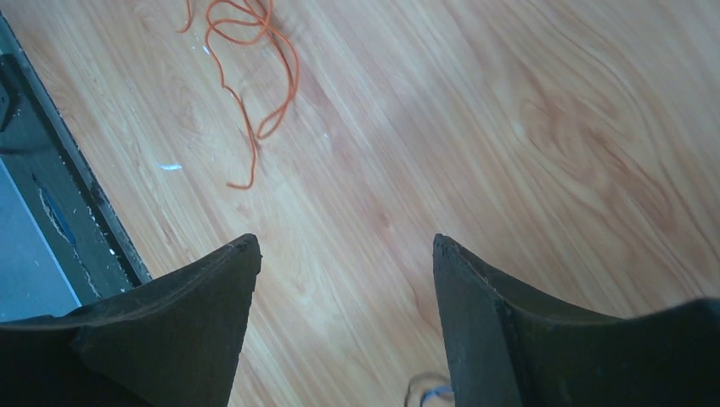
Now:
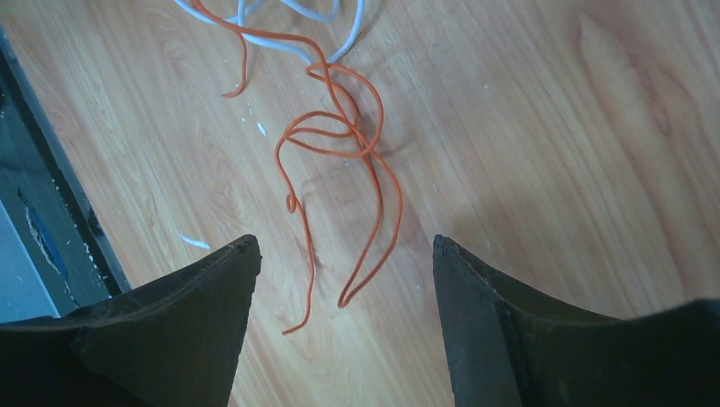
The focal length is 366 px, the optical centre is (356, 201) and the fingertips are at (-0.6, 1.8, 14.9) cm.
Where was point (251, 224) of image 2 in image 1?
[208, 132]
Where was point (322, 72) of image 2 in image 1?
out of view
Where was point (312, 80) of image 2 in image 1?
out of view
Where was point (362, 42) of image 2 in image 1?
out of view
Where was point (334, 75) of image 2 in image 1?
out of view
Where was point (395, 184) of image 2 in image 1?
[294, 54]
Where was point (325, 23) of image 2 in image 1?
out of view
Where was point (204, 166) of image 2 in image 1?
[170, 97]
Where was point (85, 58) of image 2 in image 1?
[78, 40]
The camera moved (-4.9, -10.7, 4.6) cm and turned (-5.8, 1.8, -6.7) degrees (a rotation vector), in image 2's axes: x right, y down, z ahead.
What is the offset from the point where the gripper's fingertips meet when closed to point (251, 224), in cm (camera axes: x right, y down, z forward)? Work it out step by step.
Match in image 1: (208, 132)
Lens distortion: small
Without the rotation = (208, 132) rotated by (5.8, -1.8, 6.7) degrees = (202, 73)
Shift in y = 73 - 224 = -151 px
Pixels from centre = 73 - 201 = -128 px
Depth = (focal length * move down - pixels from centre * move ahead) / shift = (366 * (-10.7) - (-128) * 4.6) / (-151) = (-3916.2 - (-588.8)) / (-151) = -3327.4 / (-151) = 22.0 cm
Right of the camera = (x - centre x) * depth / focal length = (251 - 356) * 22.0 / 366 = -6.3 cm
Down from the camera = (y - centre y) * depth / focal length = (224 - 201) * 22.0 / 366 = 1.4 cm
Offset = (right, down, depth) - fingertips = (-6.3, 1.4, 22.0) - (-0.6, 1.8, 14.9) = (-5.7, -0.4, 7.1) cm
Between the fingers? no
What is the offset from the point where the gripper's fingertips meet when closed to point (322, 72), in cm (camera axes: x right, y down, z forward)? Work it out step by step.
Match in image 1: out of view, so can't triangulate
Depth: about 17.0 cm
Right of the camera = (x - centre x) * depth / focal length = (322 - 356) * 17.0 / 366 = -1.6 cm
Down from the camera = (y - centre y) * depth / focal length = (72 - 201) * 17.0 / 366 = -6.0 cm
Offset = (right, down, depth) - fingertips = (-1.6, -6.0, 17.0) - (-0.6, 1.8, 14.9) = (-1.0, -7.8, 2.1) cm
Between the fingers? no
